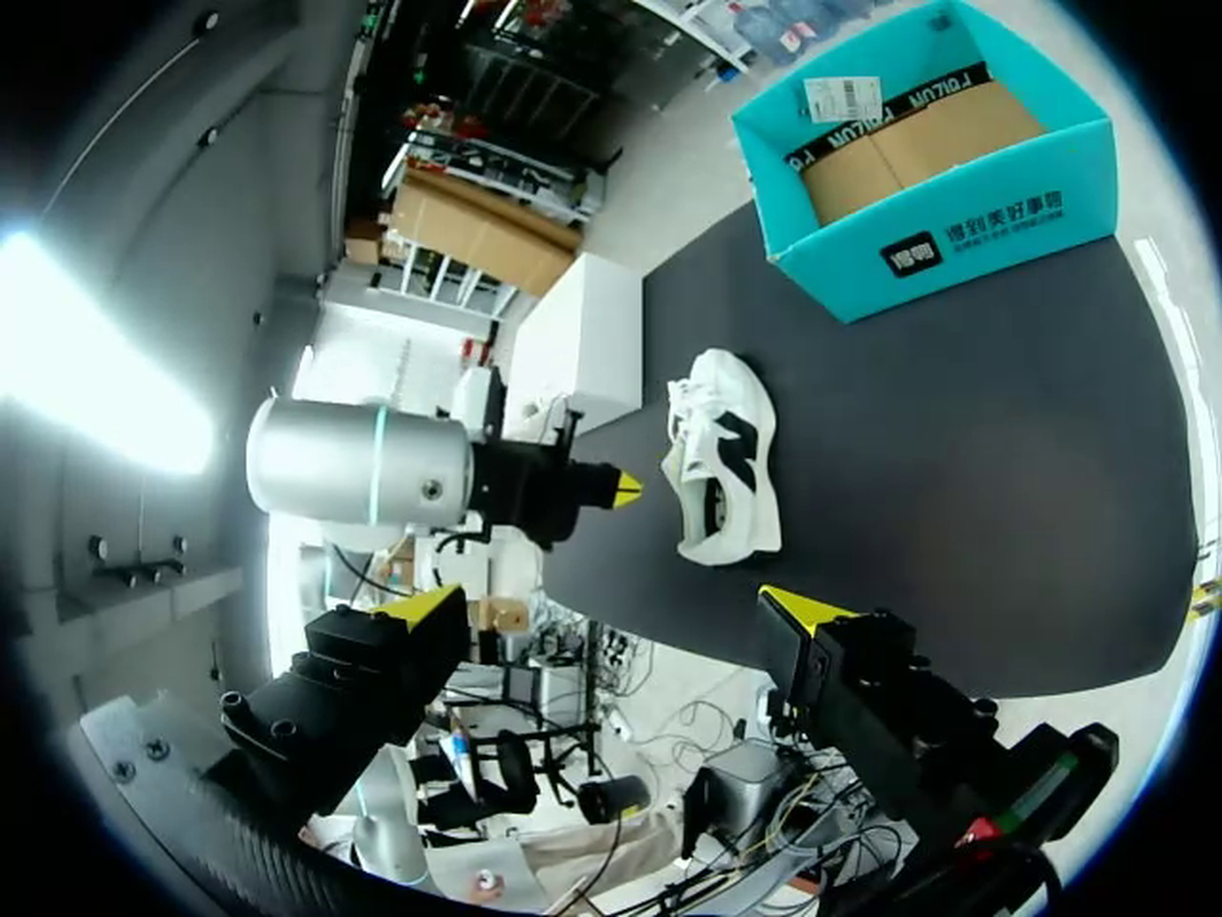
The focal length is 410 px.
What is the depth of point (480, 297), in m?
5.091
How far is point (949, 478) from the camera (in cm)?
28.6
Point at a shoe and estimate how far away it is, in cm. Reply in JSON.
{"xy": [722, 419], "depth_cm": 47.4}
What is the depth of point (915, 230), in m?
0.235
